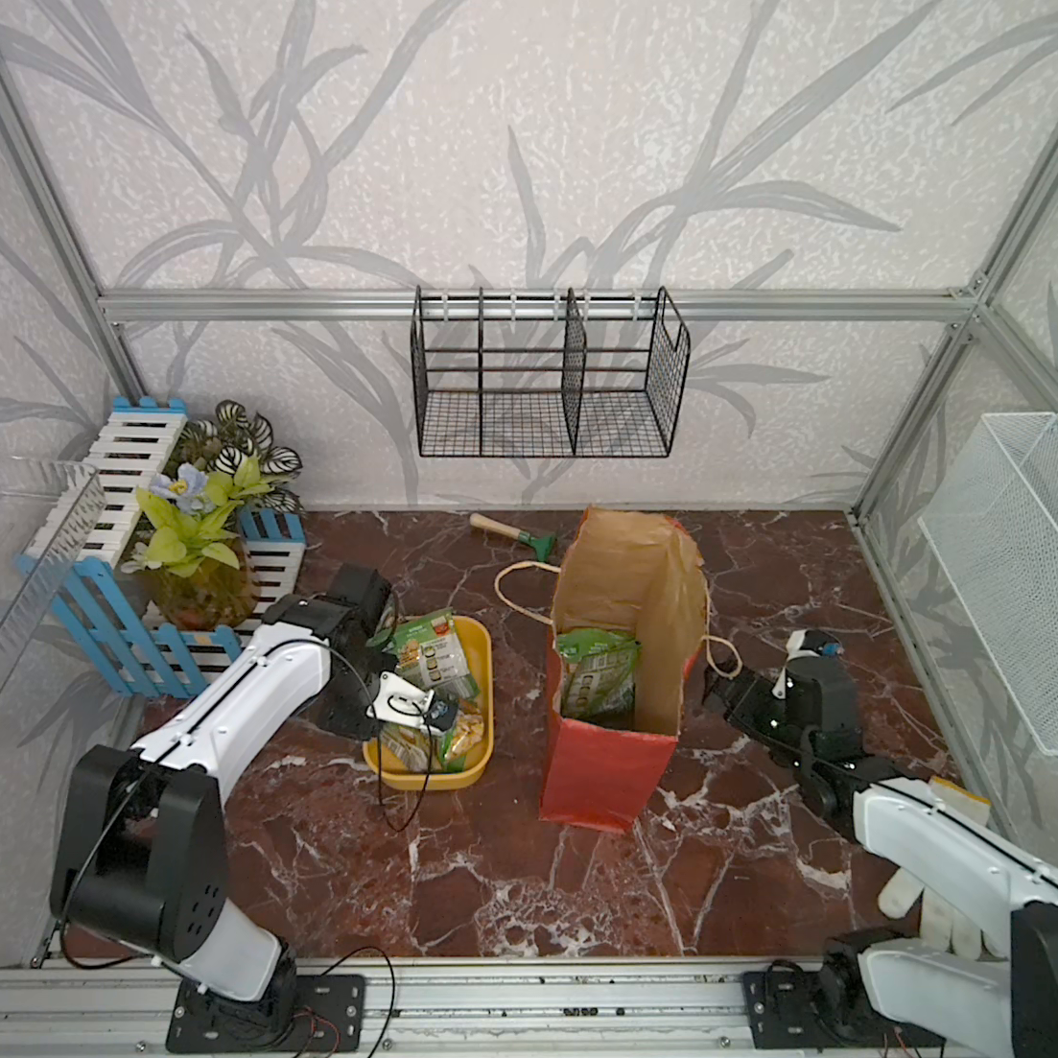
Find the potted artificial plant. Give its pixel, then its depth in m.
(197, 548), 0.851 m
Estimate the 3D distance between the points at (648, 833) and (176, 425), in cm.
82.1
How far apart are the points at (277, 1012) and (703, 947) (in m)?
0.459
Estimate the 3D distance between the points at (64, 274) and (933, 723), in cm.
130.3
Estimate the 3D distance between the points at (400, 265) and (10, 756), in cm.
77.2
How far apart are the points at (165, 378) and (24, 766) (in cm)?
57.5
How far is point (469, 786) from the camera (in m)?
0.914
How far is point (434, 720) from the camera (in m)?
0.772
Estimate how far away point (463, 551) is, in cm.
119.1
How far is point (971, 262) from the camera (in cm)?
94.3
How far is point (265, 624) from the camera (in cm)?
62.1
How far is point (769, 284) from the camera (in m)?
0.974
